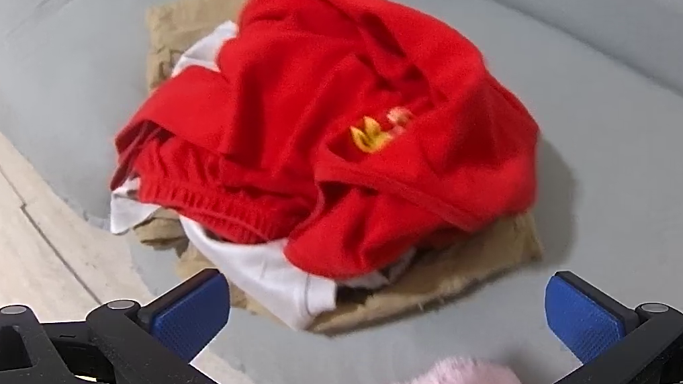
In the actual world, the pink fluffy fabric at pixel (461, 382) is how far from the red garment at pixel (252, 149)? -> ~226 millimeters
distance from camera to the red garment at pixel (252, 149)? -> It's 351 millimeters away.
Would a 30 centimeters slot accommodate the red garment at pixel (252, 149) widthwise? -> yes
